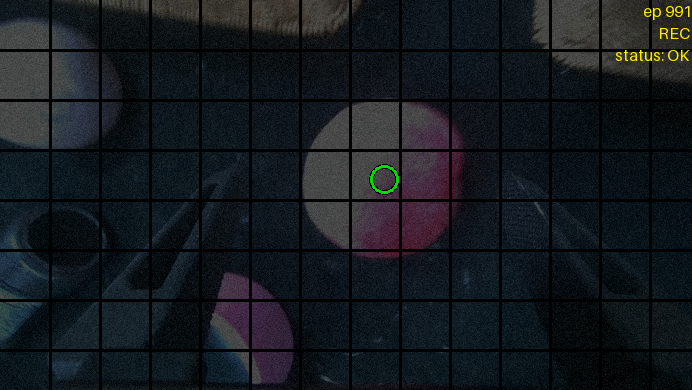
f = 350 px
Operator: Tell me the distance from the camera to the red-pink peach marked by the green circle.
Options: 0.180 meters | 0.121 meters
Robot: 0.121 meters
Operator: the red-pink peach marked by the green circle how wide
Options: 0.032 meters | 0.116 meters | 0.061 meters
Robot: 0.061 meters
